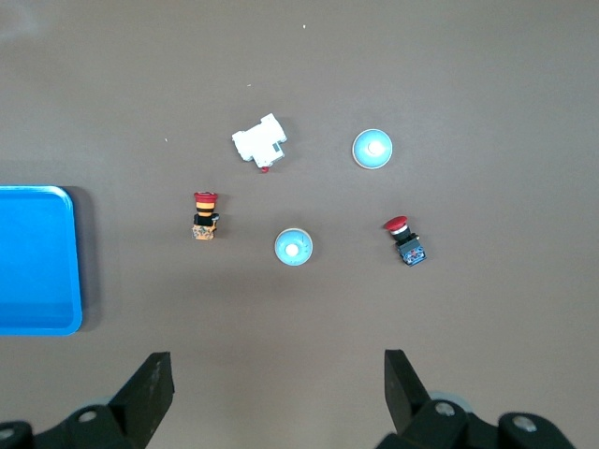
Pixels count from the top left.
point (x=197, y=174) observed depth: 61.6 cm
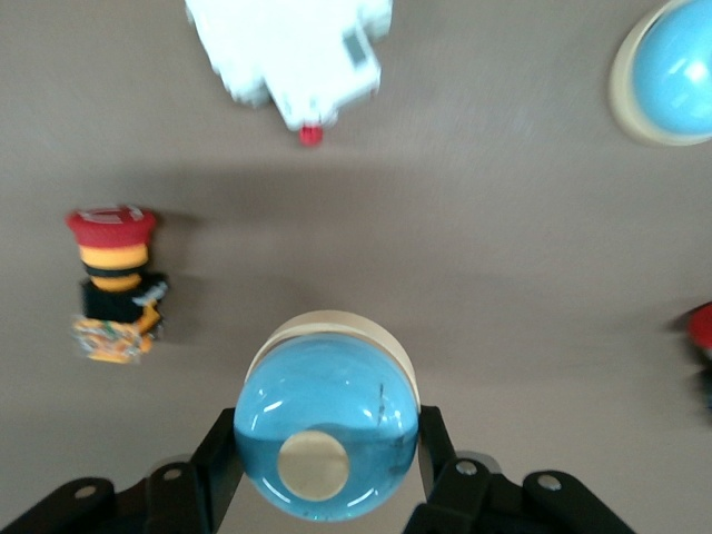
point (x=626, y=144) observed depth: 21.4 cm
